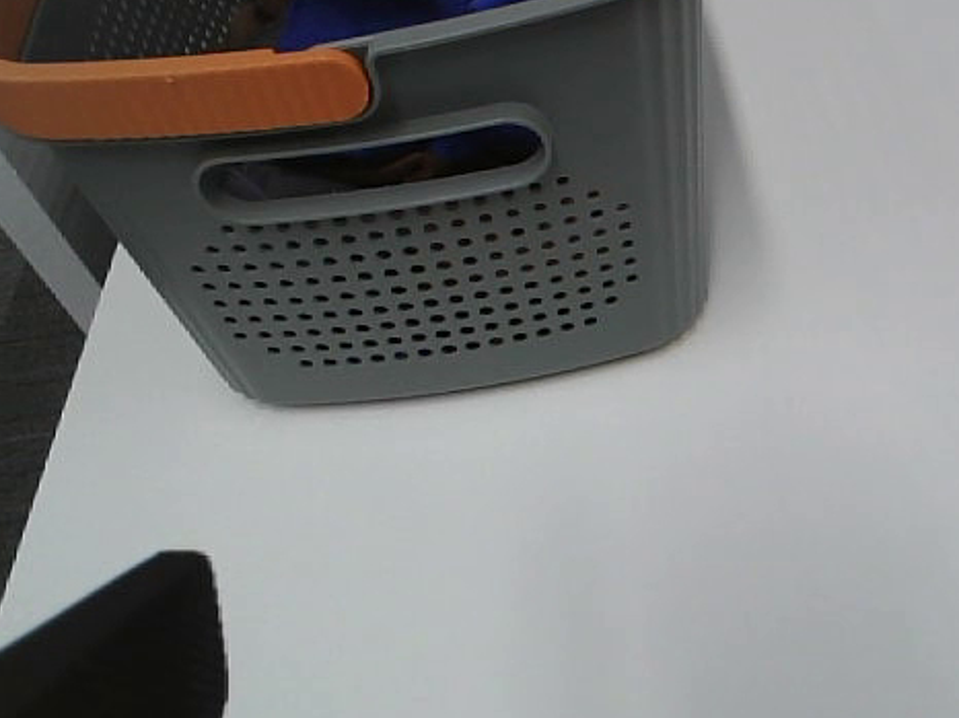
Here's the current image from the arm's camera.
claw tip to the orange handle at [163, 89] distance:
26 cm
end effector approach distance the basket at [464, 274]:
28 cm
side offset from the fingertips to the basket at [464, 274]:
left: 6 cm
